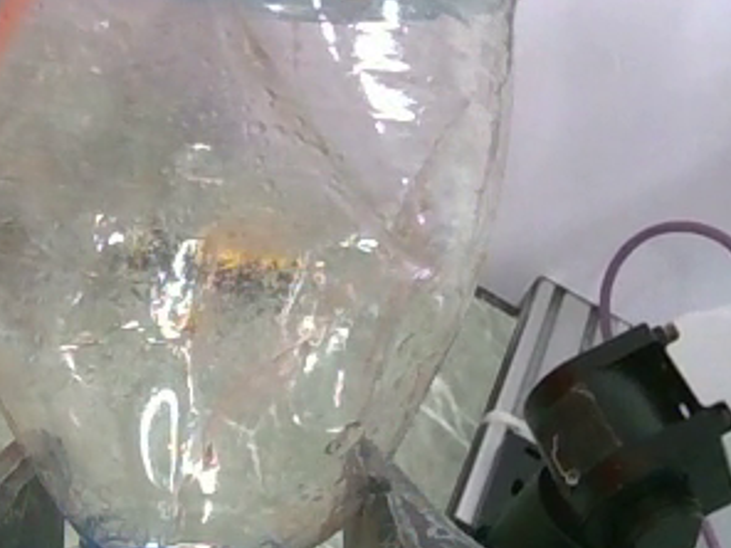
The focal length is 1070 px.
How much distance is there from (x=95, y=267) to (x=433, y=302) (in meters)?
0.036

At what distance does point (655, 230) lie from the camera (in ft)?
2.445

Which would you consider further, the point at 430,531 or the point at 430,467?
the point at 430,467

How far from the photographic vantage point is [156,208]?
10.4 centimetres

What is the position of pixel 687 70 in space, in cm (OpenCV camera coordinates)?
(19.7, -12.5, 69.0)

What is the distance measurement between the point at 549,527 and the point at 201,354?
1.384ft

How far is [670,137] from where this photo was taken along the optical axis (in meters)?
0.714

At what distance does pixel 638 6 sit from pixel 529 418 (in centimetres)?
30.7

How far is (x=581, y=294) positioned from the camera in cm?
78.9

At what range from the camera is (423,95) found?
4.30 inches

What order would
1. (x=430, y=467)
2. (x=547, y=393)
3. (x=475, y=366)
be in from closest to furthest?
1. (x=547, y=393)
2. (x=430, y=467)
3. (x=475, y=366)

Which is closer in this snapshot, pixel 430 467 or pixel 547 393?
pixel 547 393

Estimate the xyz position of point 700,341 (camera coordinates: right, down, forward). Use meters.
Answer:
(0.142, 0.030, 0.474)

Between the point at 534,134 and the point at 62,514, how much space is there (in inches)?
25.59

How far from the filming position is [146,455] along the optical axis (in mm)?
107

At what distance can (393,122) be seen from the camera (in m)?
0.108

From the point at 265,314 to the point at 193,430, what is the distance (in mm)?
14

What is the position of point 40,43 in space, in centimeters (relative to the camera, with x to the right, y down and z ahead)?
(-3.3, -2.4, 10.8)

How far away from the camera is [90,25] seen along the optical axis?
105 millimetres

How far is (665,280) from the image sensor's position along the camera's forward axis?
2.509 ft

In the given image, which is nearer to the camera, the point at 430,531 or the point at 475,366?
the point at 430,531

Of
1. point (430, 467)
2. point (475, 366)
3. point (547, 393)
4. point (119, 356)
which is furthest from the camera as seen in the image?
point (475, 366)
